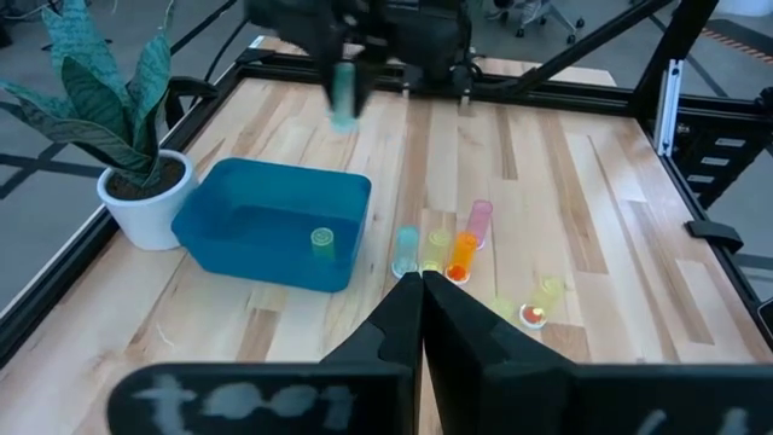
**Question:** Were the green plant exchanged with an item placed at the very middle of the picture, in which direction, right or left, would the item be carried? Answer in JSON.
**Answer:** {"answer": "left"}

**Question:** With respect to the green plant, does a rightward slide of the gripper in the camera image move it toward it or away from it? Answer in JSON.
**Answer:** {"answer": "away from it"}

